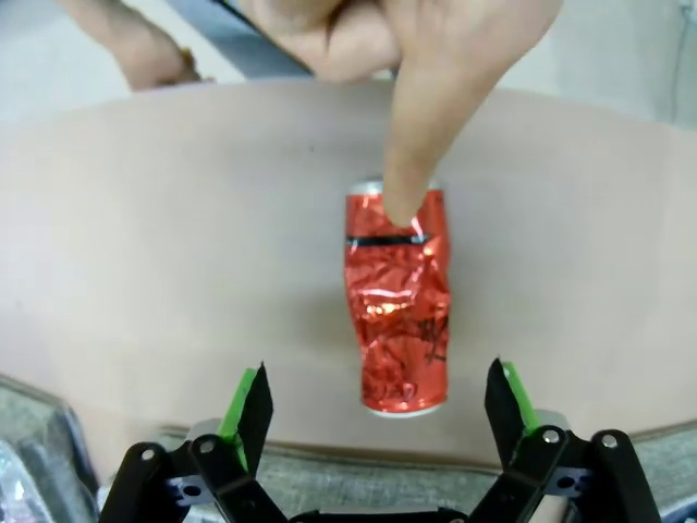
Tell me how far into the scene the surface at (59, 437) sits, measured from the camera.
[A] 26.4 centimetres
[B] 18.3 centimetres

[A] 26.4 centimetres

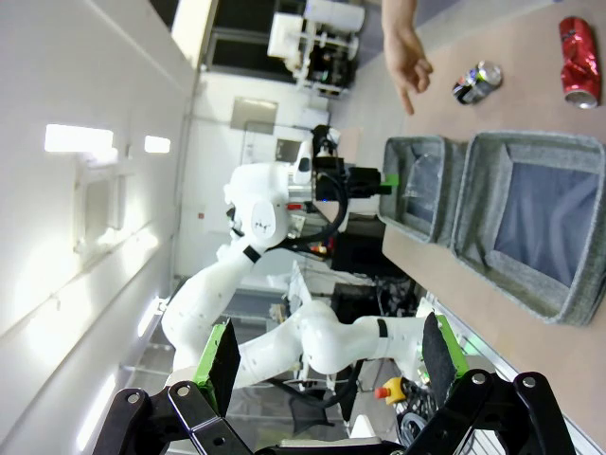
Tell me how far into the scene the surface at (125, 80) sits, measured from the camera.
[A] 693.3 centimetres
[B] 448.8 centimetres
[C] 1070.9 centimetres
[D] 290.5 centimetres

[D] 290.5 centimetres

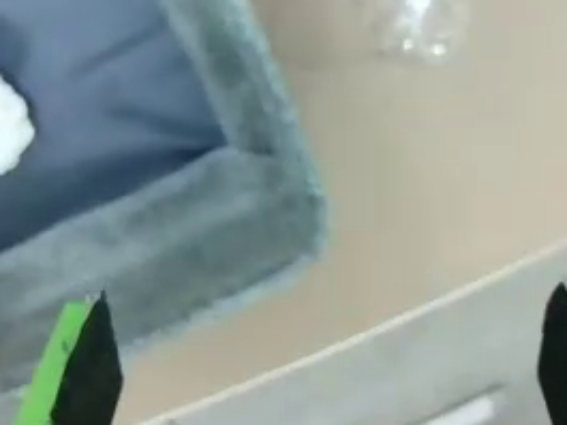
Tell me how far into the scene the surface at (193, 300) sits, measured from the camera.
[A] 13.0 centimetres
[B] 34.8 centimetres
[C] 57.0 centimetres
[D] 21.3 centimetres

[B] 34.8 centimetres

